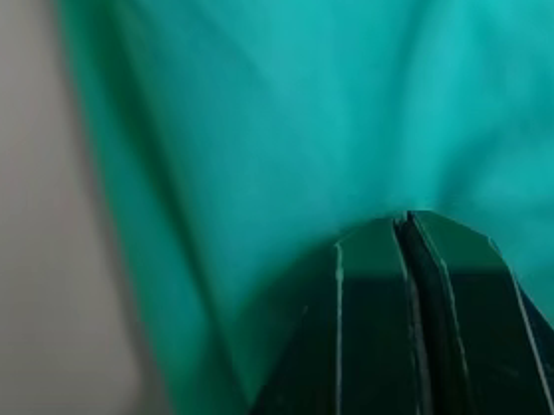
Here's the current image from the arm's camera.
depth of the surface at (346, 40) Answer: Around 0.097 m.
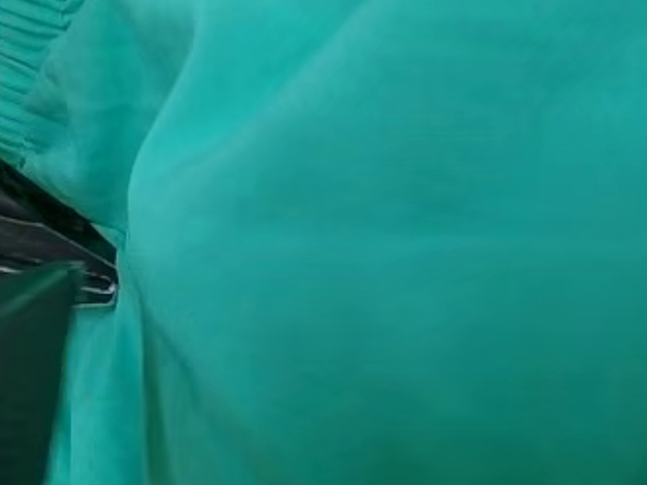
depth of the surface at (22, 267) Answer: Around 0.133 m.
